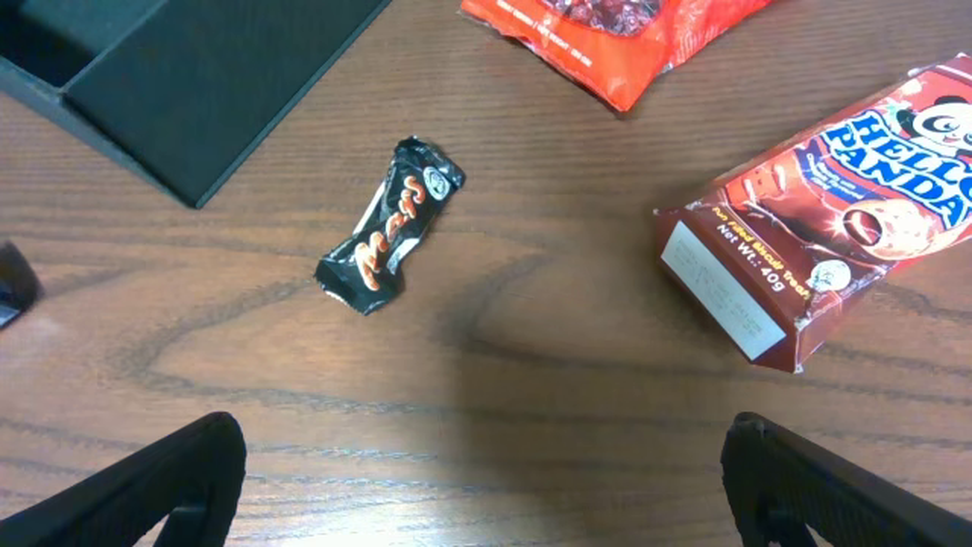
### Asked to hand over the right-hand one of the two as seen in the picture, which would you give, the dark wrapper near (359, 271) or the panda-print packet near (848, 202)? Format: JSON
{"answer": "the panda-print packet"}

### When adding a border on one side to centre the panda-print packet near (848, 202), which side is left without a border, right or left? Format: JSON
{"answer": "left"}

